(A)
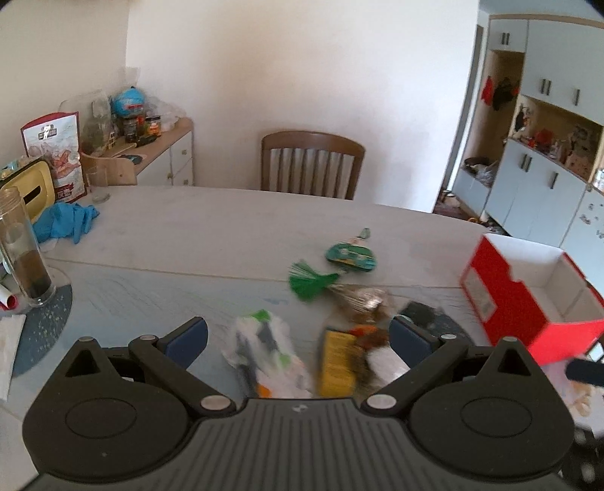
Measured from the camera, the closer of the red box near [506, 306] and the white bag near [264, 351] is the white bag.
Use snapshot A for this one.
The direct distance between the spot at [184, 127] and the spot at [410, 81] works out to 1056 millimeters.
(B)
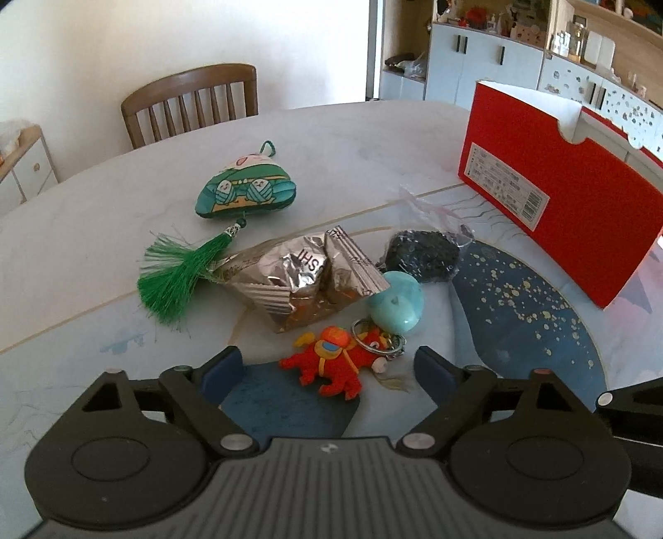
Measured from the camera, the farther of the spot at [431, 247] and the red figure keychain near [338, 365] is the spot at [431, 247].
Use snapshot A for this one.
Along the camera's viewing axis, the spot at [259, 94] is 1099 millimeters out.
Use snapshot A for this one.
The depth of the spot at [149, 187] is 640 millimeters.
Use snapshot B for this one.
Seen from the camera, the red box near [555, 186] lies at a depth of 198 millimeters.
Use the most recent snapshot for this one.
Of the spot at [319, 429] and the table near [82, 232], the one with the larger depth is the table near [82, 232].
